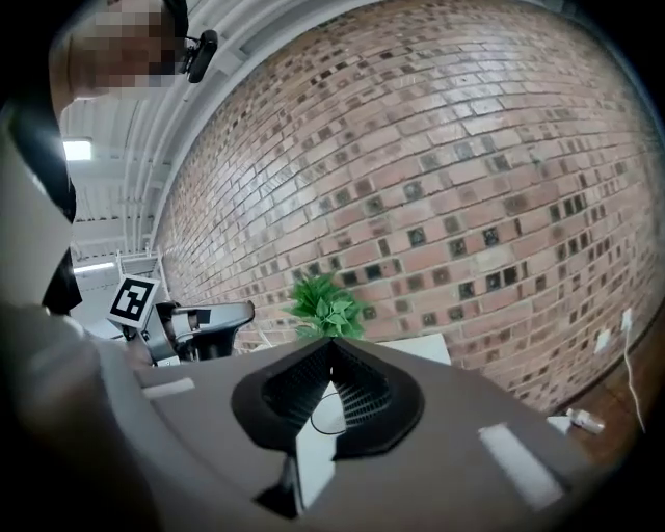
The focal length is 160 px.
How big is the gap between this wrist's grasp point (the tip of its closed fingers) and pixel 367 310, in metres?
0.395

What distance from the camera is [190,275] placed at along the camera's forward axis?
3.388 feet

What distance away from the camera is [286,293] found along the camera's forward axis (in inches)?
23.54

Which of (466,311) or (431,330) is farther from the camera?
(431,330)

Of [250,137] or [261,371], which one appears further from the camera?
[250,137]

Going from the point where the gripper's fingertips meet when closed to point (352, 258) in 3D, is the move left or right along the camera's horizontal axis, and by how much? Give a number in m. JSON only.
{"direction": "right", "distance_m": 0.064}

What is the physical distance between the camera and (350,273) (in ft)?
1.570

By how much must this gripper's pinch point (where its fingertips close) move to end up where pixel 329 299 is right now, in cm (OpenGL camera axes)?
(-0.3, -4.6, -30.3)

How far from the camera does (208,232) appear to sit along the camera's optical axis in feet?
2.638

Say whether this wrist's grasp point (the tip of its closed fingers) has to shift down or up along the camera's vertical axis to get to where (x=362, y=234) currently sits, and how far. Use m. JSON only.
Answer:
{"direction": "up", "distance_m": 0.134}

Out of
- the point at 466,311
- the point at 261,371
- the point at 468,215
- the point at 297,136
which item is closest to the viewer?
the point at 261,371

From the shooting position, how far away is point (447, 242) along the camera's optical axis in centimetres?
35.7

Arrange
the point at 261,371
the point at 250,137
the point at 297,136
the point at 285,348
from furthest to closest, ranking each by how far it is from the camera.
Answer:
1. the point at 250,137
2. the point at 297,136
3. the point at 285,348
4. the point at 261,371

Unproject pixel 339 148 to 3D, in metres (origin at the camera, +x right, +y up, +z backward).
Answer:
(0.018, 0.358, -0.432)

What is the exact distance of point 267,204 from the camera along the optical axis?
1.886 ft

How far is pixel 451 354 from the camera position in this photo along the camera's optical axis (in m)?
0.379

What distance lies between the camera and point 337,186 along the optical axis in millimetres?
454

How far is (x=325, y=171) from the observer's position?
18.14 inches

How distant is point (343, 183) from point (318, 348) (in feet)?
1.514

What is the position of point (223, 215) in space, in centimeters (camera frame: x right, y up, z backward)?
(-57.3, 24.4, -71.1)

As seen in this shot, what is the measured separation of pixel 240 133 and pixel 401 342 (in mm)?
1146

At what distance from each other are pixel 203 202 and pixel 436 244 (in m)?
1.234

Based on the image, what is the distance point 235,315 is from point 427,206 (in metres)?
0.469

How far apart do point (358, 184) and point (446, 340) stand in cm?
52.9

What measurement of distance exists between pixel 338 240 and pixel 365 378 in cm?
42.9

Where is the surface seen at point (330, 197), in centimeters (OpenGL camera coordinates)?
(-0.8, 19.9, -46.8)

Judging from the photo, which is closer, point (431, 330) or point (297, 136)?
point (431, 330)
